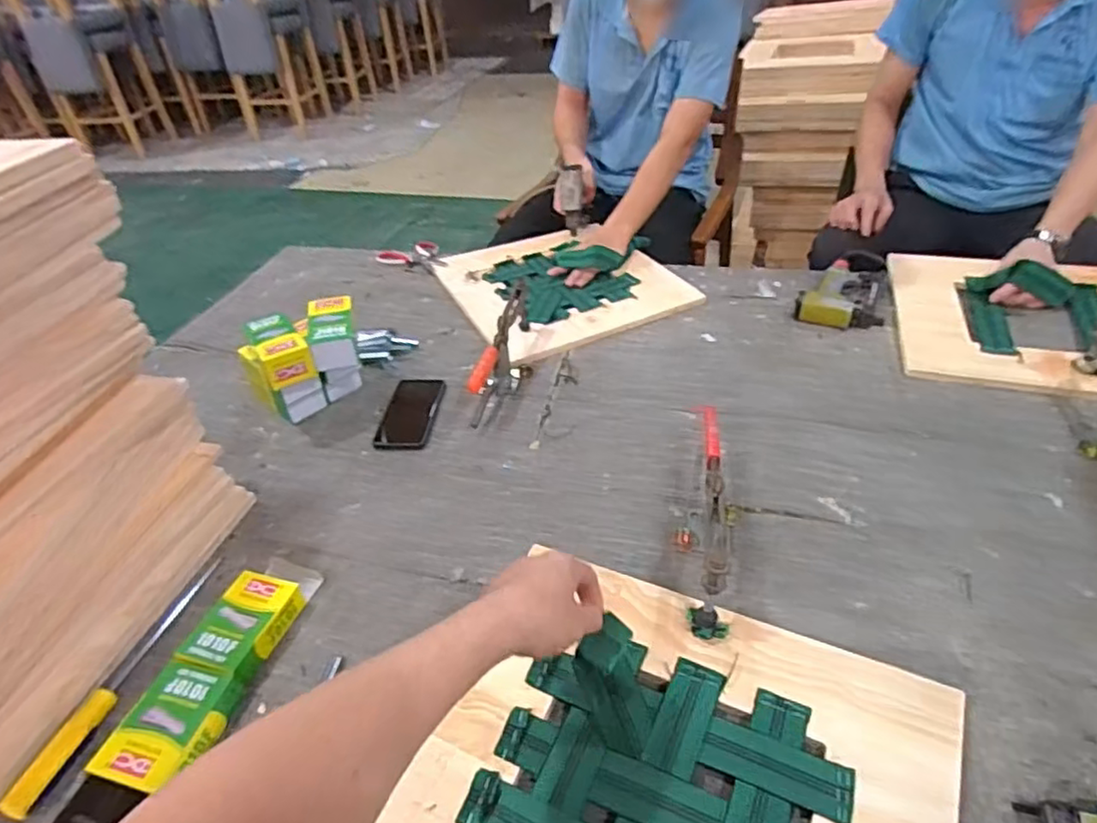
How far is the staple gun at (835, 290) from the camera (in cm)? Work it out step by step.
Opposite edges: (796, 298), (878, 298)
Real size ≈ 14.7 cm
Size in the image = 878 - 796 = 82 px
Focal length ≈ 660 px
Distance from the camera = focal length * real size / size in the image = 660 * 14.7 / 82 = 118.3 cm
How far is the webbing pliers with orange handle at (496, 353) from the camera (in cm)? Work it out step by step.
Opposite edges: (525, 284), (476, 394)
Real size ≈ 19.3 cm
Size in the image = sqrt((525 - 476)^2 + (394 - 284)^2) = 120 px
Distance from the camera = focal length * real size / size in the image = 660 * 19.3 / 120 = 106.2 cm
